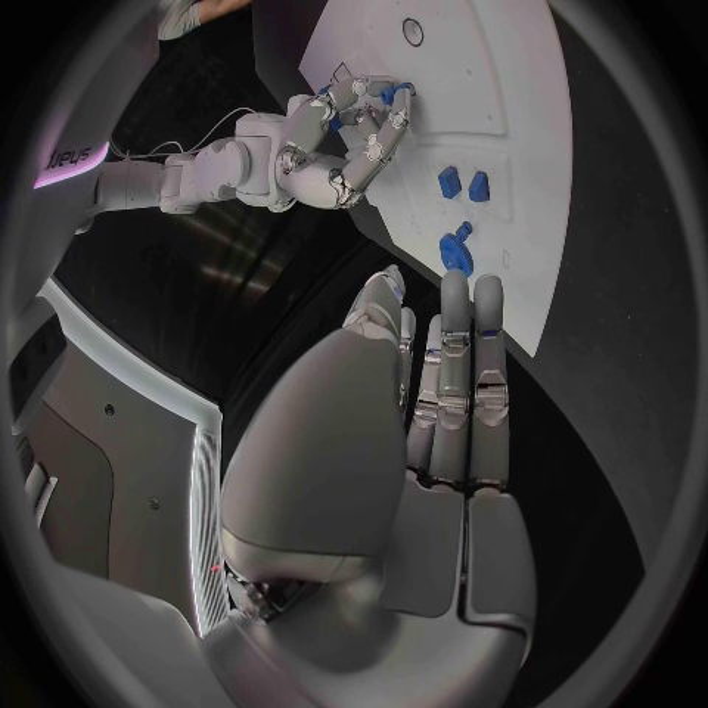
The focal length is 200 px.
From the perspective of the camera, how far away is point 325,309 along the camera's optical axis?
58.01 inches

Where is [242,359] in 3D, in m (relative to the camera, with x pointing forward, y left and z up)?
(1.660, 1.030, -0.021)

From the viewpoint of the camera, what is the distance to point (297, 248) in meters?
1.306

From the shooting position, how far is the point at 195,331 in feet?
3.959

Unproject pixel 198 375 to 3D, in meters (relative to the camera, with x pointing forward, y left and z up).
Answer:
(1.441, 1.377, -0.133)

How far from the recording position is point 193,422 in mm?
1416

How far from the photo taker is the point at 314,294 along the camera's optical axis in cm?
155.9

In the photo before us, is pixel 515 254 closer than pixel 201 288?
Yes

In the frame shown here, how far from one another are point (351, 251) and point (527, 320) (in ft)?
4.810

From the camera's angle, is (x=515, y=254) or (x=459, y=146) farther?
(x=515, y=254)

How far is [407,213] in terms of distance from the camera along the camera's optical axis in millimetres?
303

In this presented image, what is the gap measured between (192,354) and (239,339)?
41.1 cm

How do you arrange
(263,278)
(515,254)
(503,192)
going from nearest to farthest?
(503,192) < (515,254) < (263,278)

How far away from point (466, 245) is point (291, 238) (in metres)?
1.274

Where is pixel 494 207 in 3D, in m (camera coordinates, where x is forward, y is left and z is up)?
(0.142, -0.128, 0.111)

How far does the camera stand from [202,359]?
54.44 inches

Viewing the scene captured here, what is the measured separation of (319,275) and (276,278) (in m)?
0.354

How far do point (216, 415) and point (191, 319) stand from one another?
2.793 feet

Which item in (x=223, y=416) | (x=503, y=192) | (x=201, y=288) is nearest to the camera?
(x=503, y=192)

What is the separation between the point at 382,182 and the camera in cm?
29.5

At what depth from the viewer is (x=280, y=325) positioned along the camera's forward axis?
163.1 centimetres

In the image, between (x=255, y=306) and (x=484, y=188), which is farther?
(x=255, y=306)

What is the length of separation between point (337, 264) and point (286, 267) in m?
0.398
